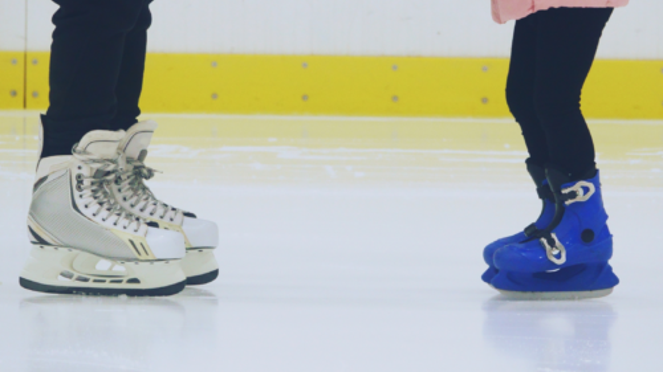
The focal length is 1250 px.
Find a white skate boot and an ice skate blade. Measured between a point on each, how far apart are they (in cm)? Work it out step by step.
White skate boot: at (94, 231), depth ~ 210.9 cm
Ice skate blade: at (98, 274), depth ~ 209.5 cm
Offset across the image ~ 7.3 cm
Depth offset = 210.9 - 209.5 = 1.4 cm
Straight-line distance = sqrt(offset across the image**2 + depth offset**2) = sqrt(7.3**2 + 1.4**2) = 7.4 cm
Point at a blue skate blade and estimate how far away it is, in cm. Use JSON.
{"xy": [558, 279], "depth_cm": 216.8}
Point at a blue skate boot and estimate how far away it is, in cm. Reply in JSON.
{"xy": [562, 248], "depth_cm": 216.7}
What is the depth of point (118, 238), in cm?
210.4
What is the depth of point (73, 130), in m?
2.13
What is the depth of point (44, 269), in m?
2.10
